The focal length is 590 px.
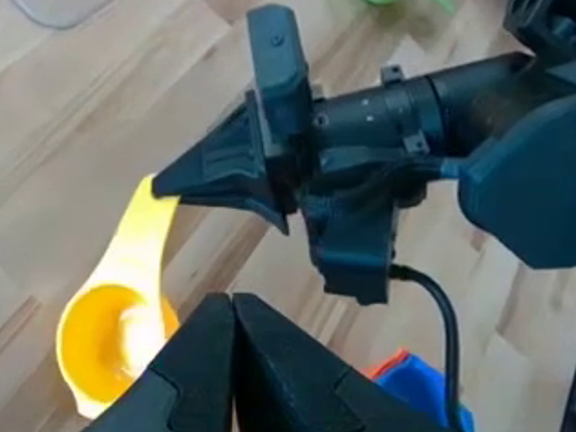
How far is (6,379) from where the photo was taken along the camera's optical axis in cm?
32.6

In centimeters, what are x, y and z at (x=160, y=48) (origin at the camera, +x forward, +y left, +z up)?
(47.2, 10.5, 13.6)

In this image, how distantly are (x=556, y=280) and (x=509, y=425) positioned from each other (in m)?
0.170

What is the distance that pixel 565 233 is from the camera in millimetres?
255

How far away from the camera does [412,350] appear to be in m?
0.504

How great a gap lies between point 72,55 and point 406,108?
0.847 ft

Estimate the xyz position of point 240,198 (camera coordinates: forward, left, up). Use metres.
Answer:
(0.341, 0.028, 0.010)

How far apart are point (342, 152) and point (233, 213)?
167 millimetres

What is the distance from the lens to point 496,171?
0.799 ft

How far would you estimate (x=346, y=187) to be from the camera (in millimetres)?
308

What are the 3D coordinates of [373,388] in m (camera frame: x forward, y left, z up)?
(0.073, -0.010, -0.020)

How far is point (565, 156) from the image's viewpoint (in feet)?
0.796

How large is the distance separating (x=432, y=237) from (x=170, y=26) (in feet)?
0.971

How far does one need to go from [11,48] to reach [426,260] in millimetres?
385

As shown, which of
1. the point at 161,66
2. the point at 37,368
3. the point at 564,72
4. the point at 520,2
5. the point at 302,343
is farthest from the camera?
the point at 161,66

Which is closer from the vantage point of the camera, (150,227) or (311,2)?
(150,227)

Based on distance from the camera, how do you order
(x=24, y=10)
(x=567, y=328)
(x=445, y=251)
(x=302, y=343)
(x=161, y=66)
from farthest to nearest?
(x=567, y=328)
(x=445, y=251)
(x=161, y=66)
(x=24, y=10)
(x=302, y=343)

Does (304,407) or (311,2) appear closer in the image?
(304,407)

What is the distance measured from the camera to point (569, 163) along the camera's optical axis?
244mm

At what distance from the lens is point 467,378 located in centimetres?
52.6

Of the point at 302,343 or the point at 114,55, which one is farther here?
the point at 114,55

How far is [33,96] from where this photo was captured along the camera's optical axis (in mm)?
397

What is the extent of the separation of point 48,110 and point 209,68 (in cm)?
14.7
